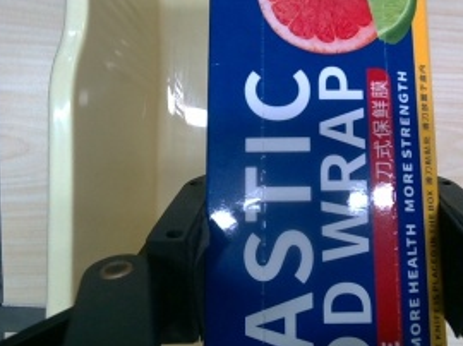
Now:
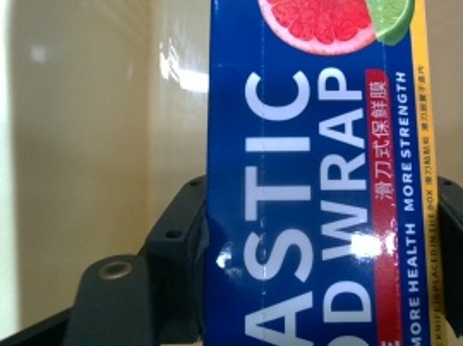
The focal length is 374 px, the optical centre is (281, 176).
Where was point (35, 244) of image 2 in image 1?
[81, 228]
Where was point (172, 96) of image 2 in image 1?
[177, 130]
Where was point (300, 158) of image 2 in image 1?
moved
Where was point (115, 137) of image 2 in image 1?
[132, 162]
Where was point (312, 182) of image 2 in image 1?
moved
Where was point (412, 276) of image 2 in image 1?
moved
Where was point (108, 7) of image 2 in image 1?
[129, 67]
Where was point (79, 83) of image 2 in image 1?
[109, 121]
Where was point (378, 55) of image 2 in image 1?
moved
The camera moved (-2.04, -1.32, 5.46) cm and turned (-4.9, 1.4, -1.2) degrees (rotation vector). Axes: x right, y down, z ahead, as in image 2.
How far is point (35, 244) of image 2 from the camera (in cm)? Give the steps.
In image 1: (81, 228)
Lens distortion: small
Corrected for the turn = (81, 228) rotated by (4.9, -1.4, 1.2) degrees = (70, 192)
Parallax in y = 192 - 244 = -52 px
Pixels from centre = 192 - 176 = 16 px
Depth = (focal length * move down - pixels from centre * move ahead) / parallax = (374 * (-1.32) - 16 * 5.46) / (-52) = (-493.68 - 87.36) / (-52) = -581.04 / (-52) = 11.2 cm
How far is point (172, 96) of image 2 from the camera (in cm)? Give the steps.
In image 1: (177, 130)
Lens distortion: small
Corrected for the turn = (177, 130) rotated by (4.9, -1.4, 1.2) degrees = (167, 94)
Parallax in x = 167 - 172 = -5 px, too small to triangulate
Estimated depth ~ 24.5 cm
